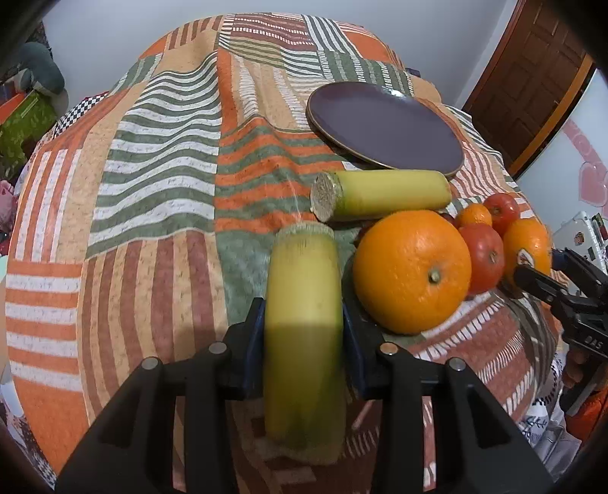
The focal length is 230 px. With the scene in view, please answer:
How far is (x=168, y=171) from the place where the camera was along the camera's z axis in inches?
6.07

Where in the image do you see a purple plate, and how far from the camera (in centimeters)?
(384, 125), 23.9 centimeters

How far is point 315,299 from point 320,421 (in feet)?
0.178

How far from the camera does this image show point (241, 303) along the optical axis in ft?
0.379

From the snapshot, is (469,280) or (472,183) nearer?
(469,280)

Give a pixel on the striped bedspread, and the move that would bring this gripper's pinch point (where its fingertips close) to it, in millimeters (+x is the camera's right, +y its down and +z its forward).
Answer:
(152,189), offset (-114, -76, 14)

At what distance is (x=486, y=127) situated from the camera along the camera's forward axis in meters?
1.346

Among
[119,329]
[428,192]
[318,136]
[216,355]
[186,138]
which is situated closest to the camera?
[216,355]

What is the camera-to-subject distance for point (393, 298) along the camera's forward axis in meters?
0.097

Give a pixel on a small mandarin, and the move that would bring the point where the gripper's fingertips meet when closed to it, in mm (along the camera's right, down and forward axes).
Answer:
(473, 215), offset (134, -59, 19)

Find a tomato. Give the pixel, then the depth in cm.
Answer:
(485, 262), 11.2 cm

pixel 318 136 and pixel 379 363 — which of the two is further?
pixel 318 136

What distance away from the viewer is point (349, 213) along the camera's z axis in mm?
146

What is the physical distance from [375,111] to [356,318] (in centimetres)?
26.0

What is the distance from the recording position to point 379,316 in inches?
4.22

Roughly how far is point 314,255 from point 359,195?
0.190ft

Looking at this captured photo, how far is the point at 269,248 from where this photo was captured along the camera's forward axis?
13.9cm

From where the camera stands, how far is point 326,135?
0.199m

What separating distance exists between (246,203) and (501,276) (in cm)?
18.5

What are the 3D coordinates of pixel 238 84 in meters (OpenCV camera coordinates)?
(-0.073, -0.176, 0.203)

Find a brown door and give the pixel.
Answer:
[532,83]

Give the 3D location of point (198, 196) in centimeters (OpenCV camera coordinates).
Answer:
(-7.5, -3.4, 15.0)

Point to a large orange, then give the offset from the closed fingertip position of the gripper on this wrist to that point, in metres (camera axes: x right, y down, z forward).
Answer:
(412, 271), offset (0.047, -0.023, -0.037)
